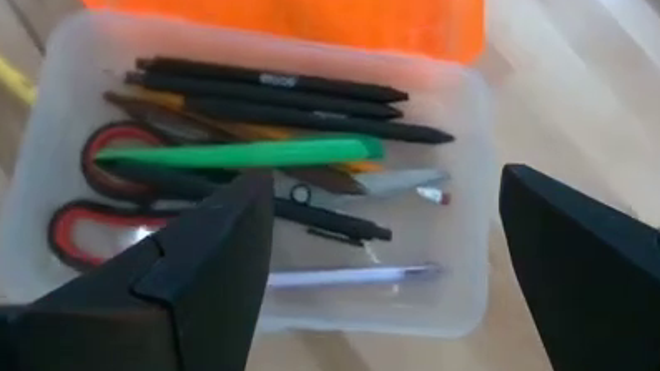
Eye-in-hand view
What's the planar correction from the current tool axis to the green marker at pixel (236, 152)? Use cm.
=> left by 6.7; down by 5.9
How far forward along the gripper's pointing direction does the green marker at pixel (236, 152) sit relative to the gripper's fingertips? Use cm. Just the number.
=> 14.5
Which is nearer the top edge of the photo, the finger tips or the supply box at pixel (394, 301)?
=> the finger tips
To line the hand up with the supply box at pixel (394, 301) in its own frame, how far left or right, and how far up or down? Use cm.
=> right by 1.2; down by 13.5
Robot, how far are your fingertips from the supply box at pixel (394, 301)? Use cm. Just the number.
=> 18.6
